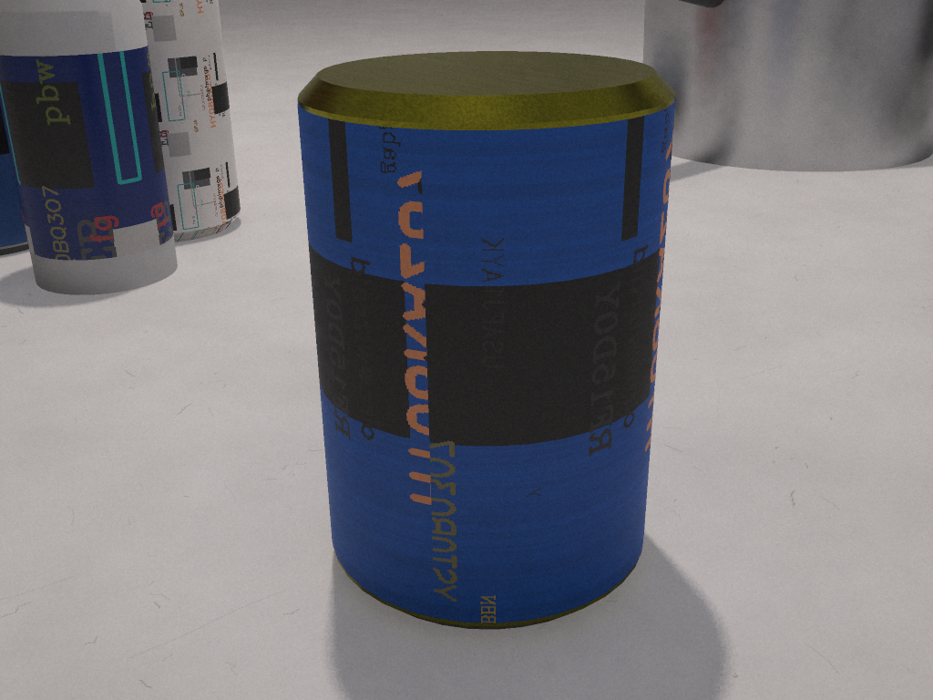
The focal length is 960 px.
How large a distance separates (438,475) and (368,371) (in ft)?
0.08

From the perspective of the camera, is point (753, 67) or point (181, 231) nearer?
point (181, 231)

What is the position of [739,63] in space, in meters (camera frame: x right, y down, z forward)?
(0.163, -0.171, 0.574)

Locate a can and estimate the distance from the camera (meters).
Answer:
(487, 323), 0.171 meters

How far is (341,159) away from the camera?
17.1cm

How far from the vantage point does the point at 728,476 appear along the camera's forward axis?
259mm

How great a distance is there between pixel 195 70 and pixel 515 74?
0.30 meters

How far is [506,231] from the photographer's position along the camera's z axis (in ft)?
0.54

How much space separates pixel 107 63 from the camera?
14.54 inches

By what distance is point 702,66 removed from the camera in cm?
59.1

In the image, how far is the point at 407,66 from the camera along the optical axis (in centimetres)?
19.7

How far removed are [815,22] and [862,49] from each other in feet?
0.11

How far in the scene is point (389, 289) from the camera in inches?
6.84

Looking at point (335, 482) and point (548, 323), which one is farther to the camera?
point (335, 482)

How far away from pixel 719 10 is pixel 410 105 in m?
0.47

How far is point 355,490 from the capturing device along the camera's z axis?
0.654ft

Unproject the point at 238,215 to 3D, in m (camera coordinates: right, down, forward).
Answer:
(-0.115, -0.068, 0.486)

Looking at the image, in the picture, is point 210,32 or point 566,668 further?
point 210,32
